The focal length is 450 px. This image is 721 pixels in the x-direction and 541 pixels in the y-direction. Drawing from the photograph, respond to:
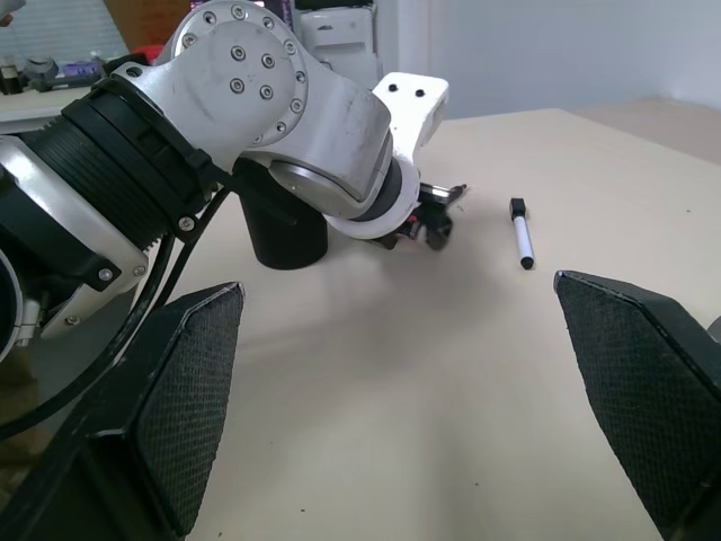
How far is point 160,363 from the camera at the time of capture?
6.4cm

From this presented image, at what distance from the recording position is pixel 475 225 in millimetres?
379

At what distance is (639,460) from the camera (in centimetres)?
7.2

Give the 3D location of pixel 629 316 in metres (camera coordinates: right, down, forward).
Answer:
(0.047, 0.008, 0.075)

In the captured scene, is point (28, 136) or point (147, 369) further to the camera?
point (28, 136)

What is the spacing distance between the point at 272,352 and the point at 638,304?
222mm

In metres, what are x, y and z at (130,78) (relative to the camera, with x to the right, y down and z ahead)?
(-0.081, -0.069, 0.160)

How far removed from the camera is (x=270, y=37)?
17.5 cm

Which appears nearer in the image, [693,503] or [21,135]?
[693,503]

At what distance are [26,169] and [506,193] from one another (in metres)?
0.381

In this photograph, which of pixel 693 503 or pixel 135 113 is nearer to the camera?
pixel 693 503

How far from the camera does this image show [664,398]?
6.6 centimetres

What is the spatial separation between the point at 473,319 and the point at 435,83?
0.154 m

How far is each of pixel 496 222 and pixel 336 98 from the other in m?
0.228

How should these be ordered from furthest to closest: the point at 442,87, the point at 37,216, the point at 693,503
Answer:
1. the point at 442,87
2. the point at 37,216
3. the point at 693,503

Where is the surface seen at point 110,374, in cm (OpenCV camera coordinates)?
(-3.5, 1.5, 6.3)

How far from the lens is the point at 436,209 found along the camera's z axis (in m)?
0.296

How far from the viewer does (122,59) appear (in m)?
0.169

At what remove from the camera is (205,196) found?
18.0cm

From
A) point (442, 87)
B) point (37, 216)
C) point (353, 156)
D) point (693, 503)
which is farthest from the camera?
point (442, 87)

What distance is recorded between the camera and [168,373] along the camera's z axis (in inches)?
2.54

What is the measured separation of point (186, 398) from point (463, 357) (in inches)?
8.02

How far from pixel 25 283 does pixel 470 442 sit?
0.189 meters
